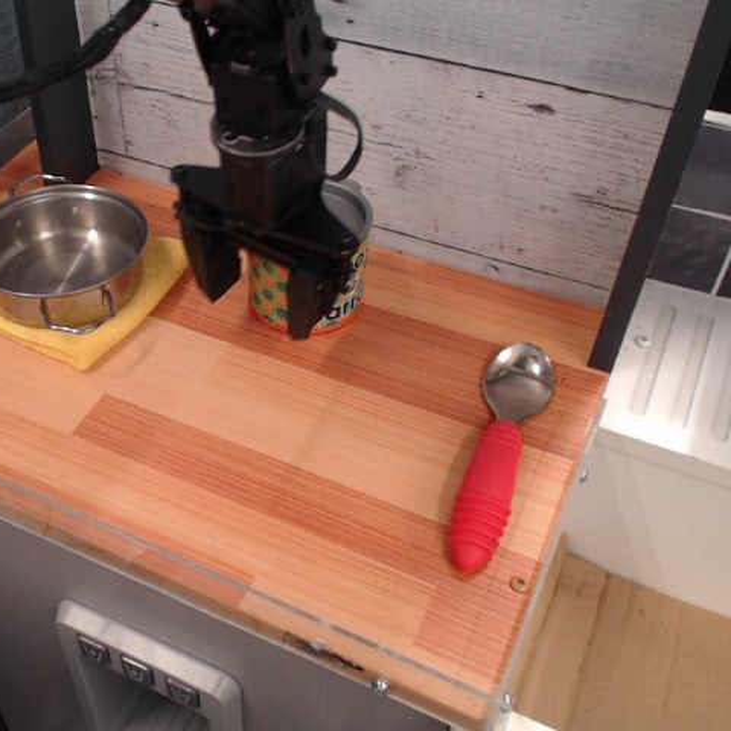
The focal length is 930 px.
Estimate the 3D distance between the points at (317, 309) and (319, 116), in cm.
8.7
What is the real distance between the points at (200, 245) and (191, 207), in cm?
1.9
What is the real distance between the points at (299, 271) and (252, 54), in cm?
10.1
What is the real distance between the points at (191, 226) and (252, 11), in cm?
14.3
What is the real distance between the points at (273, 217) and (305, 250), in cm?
2.9
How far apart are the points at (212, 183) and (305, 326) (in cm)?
8.1
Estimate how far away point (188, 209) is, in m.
0.447
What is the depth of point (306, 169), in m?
0.414
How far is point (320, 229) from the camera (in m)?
0.411
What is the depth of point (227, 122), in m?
0.381
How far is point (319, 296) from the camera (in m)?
0.422
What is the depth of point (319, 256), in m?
0.416
